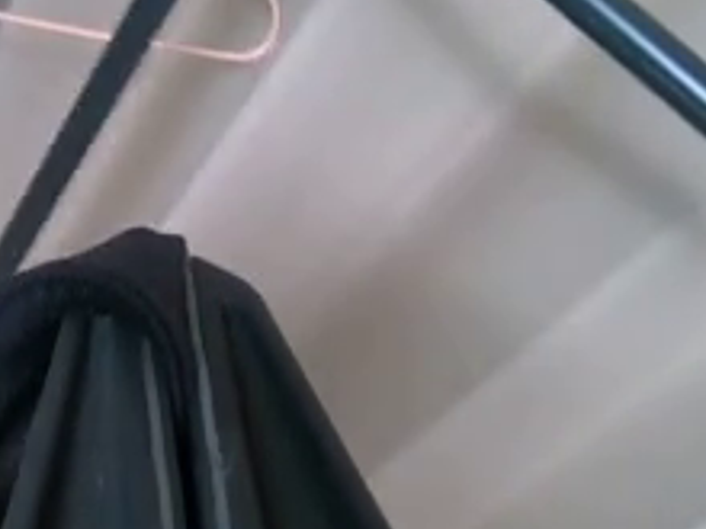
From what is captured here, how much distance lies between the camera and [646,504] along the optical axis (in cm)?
70.4

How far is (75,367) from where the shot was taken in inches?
4.04

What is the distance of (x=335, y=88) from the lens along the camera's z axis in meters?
0.702

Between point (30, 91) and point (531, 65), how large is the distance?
37.9 cm

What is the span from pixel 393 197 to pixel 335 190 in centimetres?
4.1

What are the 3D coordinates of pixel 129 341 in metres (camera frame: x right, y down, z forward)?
(-0.022, 0.008, 0.104)

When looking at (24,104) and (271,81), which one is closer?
(271,81)

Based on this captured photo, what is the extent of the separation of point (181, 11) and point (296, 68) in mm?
120

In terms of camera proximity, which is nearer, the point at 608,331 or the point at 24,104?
the point at 608,331

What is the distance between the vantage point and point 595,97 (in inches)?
26.34

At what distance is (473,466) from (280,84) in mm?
292

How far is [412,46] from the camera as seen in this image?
2.273 feet

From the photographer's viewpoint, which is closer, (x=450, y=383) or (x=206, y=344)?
(x=206, y=344)

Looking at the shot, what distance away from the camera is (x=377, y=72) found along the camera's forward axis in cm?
70.0

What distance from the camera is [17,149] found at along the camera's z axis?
850mm

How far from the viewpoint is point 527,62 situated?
0.708m

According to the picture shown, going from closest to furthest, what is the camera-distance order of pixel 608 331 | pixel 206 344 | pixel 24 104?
pixel 206 344, pixel 608 331, pixel 24 104

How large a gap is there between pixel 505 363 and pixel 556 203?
105mm

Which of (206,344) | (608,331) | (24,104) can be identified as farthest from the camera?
(24,104)

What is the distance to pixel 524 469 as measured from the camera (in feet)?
2.427

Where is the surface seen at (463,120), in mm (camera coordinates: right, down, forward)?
(69, -95, 740)

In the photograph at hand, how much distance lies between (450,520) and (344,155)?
0.895 feet

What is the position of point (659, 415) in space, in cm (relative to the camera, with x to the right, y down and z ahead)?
(17.9, 9.3, 68.9)
